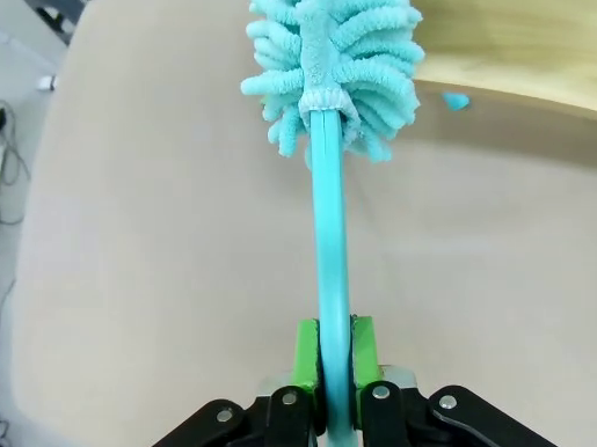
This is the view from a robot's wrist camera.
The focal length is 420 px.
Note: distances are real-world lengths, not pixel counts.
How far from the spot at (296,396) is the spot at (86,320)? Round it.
The segment joining the spot at (86,320) and the spot at (296,396) has a length of 43 cm.
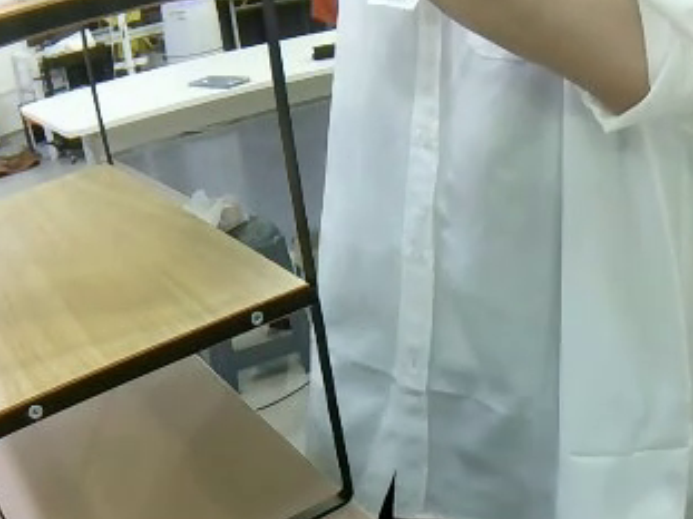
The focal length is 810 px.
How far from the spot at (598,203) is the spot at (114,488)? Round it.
The segment joining the spot at (114,488) and the spot at (598,203) has a length of 39 cm.
